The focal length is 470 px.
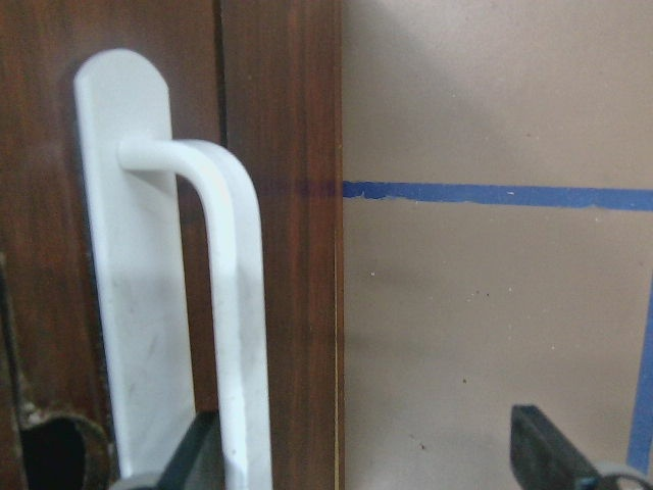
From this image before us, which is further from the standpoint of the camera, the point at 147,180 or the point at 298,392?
the point at 298,392

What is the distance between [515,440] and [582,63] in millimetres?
170

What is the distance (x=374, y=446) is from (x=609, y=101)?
0.759 ft

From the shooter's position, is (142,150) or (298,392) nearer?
(142,150)

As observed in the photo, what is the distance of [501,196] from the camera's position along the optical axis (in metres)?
0.240

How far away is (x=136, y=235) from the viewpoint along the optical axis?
121 millimetres

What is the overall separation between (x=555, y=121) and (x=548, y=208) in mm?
42

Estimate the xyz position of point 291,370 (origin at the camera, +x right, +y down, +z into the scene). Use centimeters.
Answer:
(-2.0, 6.1, 22.5)

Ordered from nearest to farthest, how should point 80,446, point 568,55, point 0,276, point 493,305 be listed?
point 0,276 < point 80,446 < point 568,55 < point 493,305

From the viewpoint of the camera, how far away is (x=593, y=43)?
0.212m

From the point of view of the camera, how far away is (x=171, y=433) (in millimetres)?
138

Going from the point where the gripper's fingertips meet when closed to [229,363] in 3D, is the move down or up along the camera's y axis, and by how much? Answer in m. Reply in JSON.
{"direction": "up", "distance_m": 0.030}

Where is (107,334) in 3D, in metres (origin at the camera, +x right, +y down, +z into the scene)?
(-0.056, 0.023, 0.118)

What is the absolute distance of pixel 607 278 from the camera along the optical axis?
228mm

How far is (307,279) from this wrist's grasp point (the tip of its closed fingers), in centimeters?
9.0

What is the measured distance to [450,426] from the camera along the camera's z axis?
27.4 cm

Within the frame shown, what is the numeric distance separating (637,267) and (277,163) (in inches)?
6.89

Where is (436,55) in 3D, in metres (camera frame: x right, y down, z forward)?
(0.053, -0.095, 0.240)

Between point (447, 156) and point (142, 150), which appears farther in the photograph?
point (447, 156)

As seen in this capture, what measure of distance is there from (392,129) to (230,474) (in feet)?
0.622

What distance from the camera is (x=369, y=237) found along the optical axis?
0.891ft

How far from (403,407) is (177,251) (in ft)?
0.645

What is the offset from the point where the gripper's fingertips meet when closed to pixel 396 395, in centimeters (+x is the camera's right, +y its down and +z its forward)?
(2.7, 3.2, 12.4)

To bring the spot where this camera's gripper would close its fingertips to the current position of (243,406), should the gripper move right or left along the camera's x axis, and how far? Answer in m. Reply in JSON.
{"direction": "left", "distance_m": 0.033}

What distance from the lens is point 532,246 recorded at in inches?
9.39

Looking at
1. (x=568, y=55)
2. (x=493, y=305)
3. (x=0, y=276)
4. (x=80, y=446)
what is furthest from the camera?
(x=493, y=305)

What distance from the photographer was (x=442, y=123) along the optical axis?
245 millimetres
